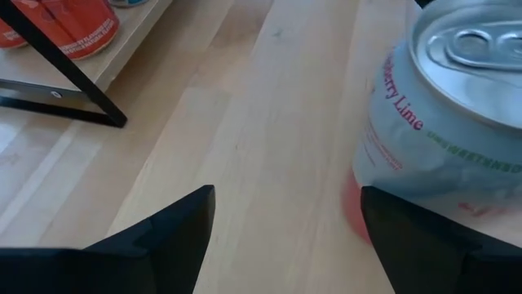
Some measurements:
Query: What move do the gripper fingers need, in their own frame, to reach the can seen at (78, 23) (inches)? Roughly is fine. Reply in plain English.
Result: Looks like 6 in left, 3 in up and 4 in forward.
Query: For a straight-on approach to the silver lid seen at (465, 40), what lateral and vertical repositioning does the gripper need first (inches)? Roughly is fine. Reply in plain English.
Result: Just 2 in right and 2 in up.
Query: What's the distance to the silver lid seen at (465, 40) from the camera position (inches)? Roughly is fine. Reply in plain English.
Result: The silver lid seen at (465, 40) sits about 3 in away.
